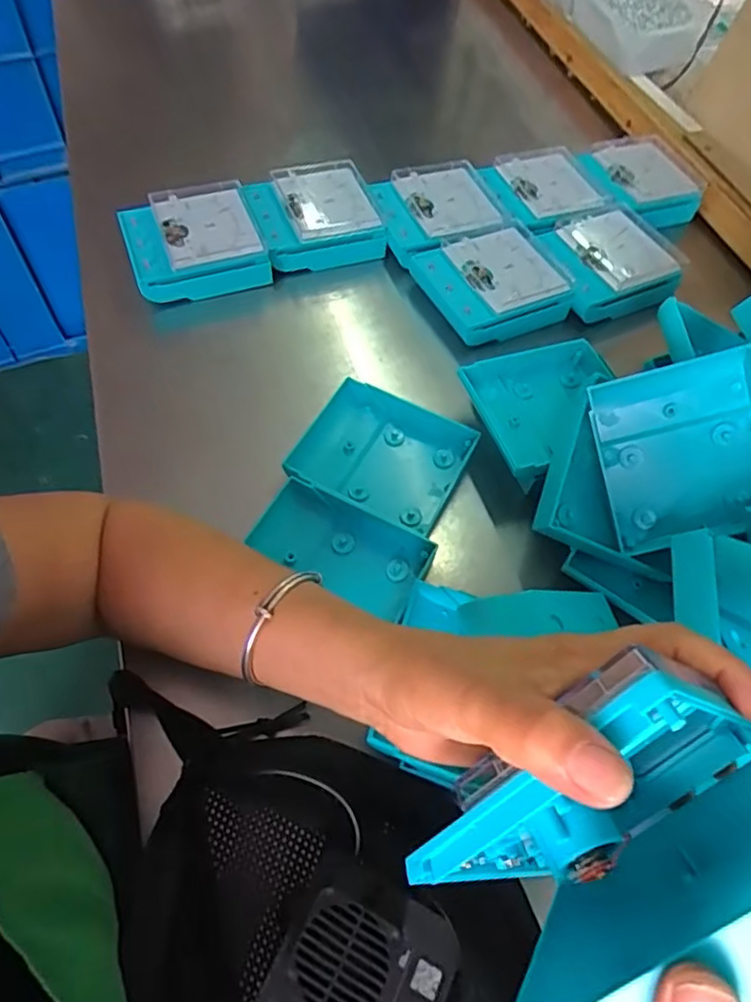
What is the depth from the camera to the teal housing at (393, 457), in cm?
46.1
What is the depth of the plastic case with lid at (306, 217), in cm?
59.4
